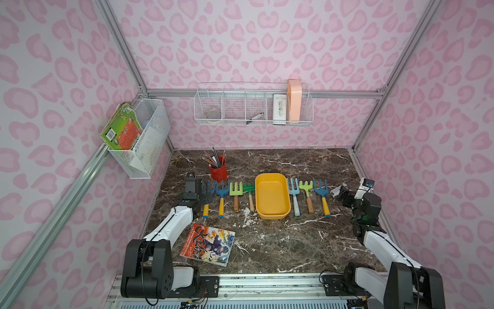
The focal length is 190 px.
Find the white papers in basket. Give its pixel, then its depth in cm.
(144, 158), 83.7 cm
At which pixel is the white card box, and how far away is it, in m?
(279, 101), 0.935 m
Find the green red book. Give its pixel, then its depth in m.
(122, 130), 0.737 m
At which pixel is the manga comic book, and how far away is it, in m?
(208, 244), 0.846 m
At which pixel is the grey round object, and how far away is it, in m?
(213, 113), 0.990 m
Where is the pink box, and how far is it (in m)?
(294, 86), 0.835 m
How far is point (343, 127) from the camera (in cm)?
116.7
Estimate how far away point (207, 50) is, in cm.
84.7
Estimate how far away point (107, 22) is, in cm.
72.4
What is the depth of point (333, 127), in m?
1.16
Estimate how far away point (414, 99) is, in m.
0.83
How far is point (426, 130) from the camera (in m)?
0.78
